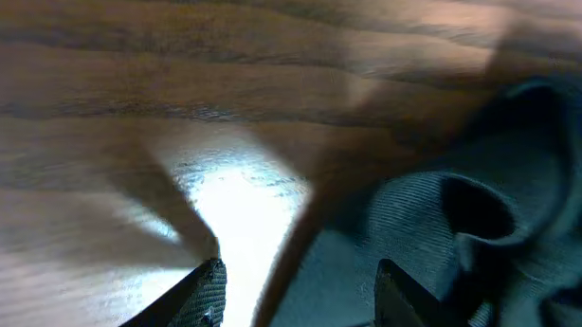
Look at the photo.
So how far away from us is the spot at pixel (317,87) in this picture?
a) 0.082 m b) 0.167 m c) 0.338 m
a
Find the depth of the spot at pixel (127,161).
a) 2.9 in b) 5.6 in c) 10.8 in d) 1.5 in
a
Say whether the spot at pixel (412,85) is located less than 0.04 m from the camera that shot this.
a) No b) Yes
a
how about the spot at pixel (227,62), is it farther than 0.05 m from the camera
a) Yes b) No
a
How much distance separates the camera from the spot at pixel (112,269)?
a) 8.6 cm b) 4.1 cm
a
